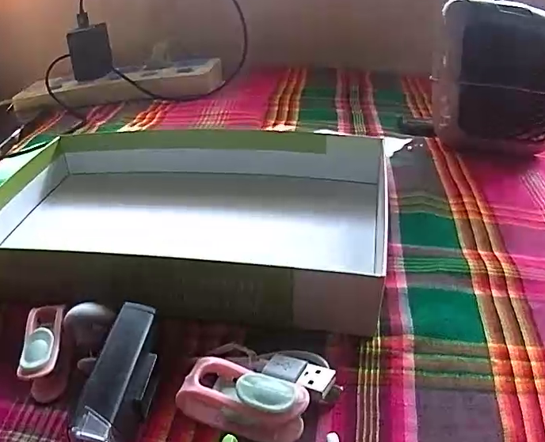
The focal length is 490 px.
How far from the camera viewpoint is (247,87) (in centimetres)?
54.5

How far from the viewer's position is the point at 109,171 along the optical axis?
361 mm

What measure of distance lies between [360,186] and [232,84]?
0.29 meters

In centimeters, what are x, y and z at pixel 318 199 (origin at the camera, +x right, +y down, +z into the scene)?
(2.9, -1.4, 31.2)

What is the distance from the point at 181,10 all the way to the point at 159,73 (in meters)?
0.12

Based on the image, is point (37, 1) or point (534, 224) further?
point (37, 1)

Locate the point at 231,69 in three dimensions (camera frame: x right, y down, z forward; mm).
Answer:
(-52, -201, 621)

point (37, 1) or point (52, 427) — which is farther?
point (37, 1)

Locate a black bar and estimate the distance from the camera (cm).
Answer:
(118, 377), 16.5 cm

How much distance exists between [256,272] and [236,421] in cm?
6.2

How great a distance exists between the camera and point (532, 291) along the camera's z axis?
0.776 feet

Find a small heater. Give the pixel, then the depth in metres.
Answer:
(502, 77), 0.348 metres

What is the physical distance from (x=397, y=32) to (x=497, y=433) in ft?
1.75

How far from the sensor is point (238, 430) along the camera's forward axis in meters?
0.17

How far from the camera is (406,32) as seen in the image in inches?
22.72

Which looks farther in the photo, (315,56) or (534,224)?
(315,56)

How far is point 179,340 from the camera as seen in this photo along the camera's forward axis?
0.21 meters

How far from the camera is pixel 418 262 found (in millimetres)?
258

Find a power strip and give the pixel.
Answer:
(121, 88)

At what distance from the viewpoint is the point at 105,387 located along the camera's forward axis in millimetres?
160

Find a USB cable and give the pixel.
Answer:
(316,373)
